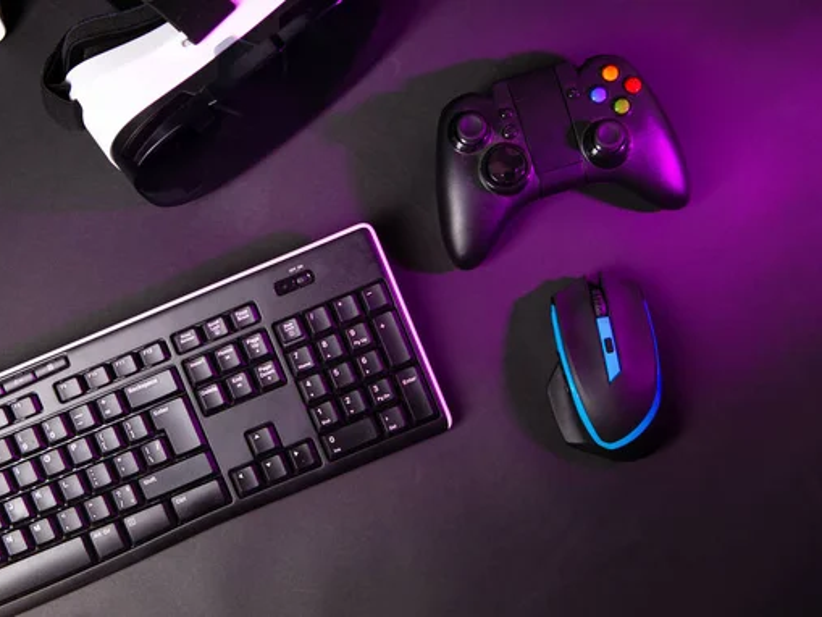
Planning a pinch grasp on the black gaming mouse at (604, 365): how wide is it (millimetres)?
65 mm wide.
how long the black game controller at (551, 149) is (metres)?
About 0.151 m, I think.
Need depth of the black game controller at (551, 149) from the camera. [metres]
Depth: 0.959 m.
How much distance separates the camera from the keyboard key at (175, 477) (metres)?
0.955 m.
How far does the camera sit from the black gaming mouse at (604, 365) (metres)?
It's roughly 0.938 m from the lens.
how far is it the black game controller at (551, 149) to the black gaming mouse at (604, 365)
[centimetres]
I'd say 14.3 cm.
